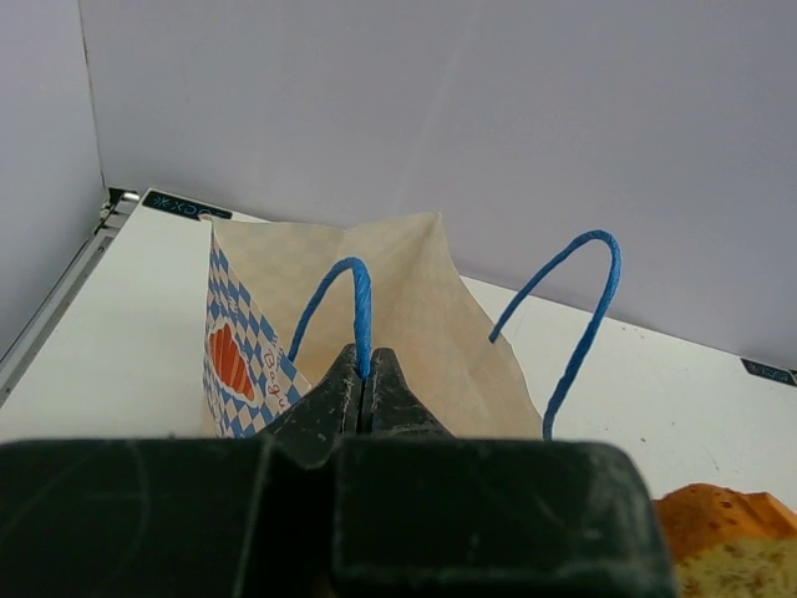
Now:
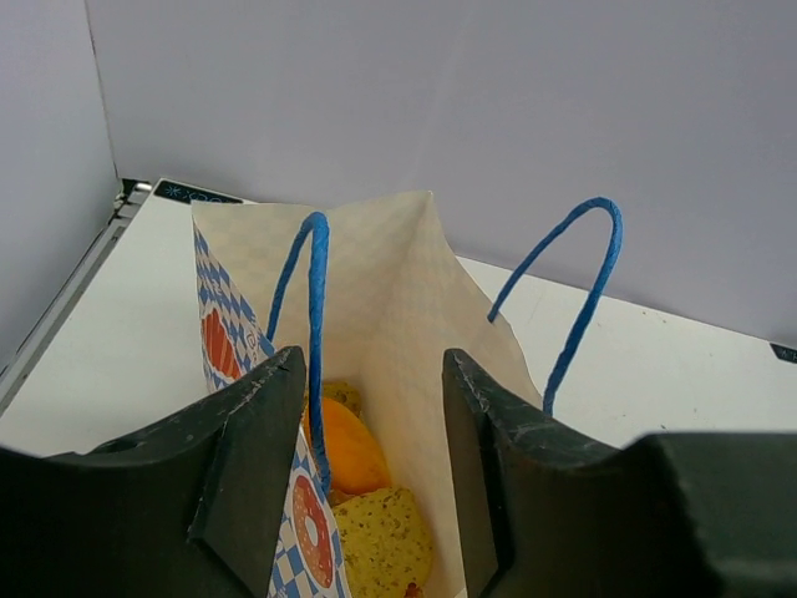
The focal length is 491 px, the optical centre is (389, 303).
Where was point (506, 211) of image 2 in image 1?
[494, 228]
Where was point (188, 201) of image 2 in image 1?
[181, 213]
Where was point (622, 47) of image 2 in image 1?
[608, 76]
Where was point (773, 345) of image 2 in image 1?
[744, 360]
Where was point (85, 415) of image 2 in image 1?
[74, 430]
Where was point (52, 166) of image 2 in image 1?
[42, 174]
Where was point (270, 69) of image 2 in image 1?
[267, 84]
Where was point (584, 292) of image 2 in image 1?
[567, 307]
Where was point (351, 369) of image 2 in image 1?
hidden
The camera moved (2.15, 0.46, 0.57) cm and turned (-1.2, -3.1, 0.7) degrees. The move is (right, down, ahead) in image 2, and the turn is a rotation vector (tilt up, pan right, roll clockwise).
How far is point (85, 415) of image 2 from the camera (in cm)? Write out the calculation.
Match in image 1: (74, 430)
Lens distortion: small
Without the rotation = (74, 430) rotated by (1.2, 3.1, -0.7) degrees = (113, 419)
Shift in x = 113 - 85 = 28 px
Pixels from centre = 113 - 389 = -276 px
Depth = (focal length · move right - pixels from centre · move ahead) / shift = (491 · 2.15 - (-276) · 0.57) / 28 = (1055.65 - (-157.32)) / 28 = 1212.97 / 28 = 43.3 cm
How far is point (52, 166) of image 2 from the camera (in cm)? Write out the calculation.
Match in image 1: (42, 174)
Lens distortion: small
Without the rotation = (42, 174) rotated by (1.2, 3.1, -0.7) degrees = (77, 172)
Shift in x = 77 - 52 = 25 px
Pixels from centre = 77 - 389 = -312 px
Depth = (focal length · move right - pixels from centre · move ahead) / shift = (491 · 2.15 - (-312) · 0.57) / 25 = (1055.65 - (-177.84)) / 25 = 1233.49 / 25 = 49.3 cm
